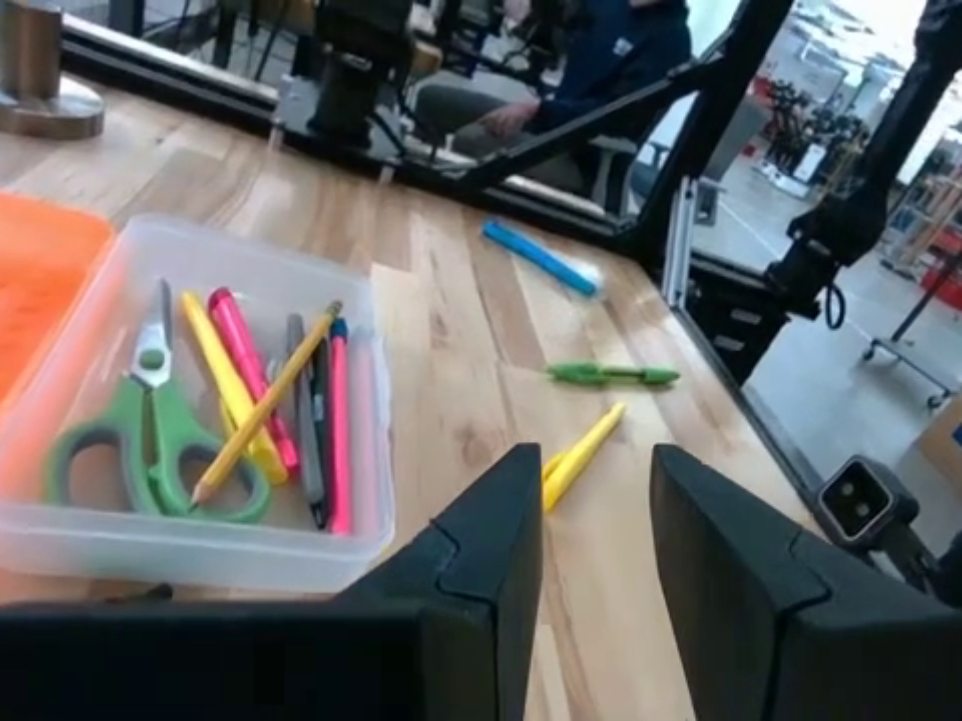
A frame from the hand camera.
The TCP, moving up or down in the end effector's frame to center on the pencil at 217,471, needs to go 7.0 cm down.
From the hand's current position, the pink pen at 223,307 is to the left.
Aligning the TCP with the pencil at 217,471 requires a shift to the left.
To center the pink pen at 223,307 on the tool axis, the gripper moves 18.6 cm left and 3.4 cm down.
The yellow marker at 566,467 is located 26.1 cm from the end effector's fingertips.
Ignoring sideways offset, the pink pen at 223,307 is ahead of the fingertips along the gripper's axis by 24.3 cm.
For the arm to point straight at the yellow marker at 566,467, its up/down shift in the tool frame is 12.4 cm down.
